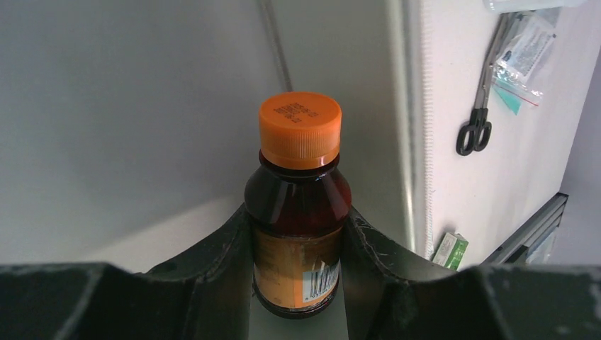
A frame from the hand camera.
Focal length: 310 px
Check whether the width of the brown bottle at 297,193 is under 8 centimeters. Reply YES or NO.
YES
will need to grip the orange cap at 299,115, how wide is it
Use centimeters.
Roughly 2.6 centimeters
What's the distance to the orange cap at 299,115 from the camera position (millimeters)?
Roughly 99 millimeters
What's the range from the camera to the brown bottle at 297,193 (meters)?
Roughly 0.106 meters
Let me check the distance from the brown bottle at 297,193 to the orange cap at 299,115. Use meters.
Roughly 0.027 meters
